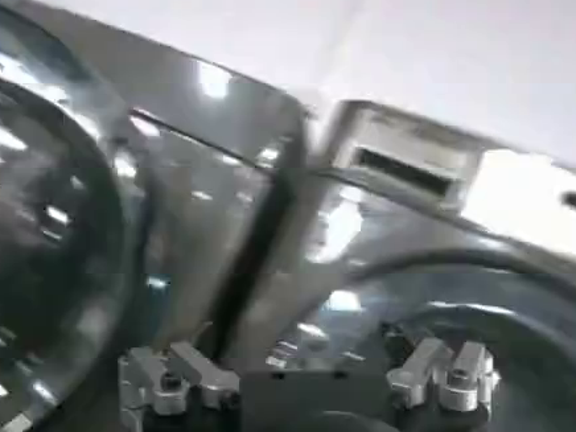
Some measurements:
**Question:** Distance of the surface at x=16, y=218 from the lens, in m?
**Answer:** 0.73 metres.

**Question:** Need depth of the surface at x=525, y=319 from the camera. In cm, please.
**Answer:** 59 centimetres.

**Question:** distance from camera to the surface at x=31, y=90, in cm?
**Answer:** 74 centimetres.

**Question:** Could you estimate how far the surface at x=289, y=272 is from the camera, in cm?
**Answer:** 66 centimetres.

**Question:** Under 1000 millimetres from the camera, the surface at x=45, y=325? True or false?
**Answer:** True.

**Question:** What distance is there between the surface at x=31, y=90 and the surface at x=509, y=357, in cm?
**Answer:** 86 centimetres.

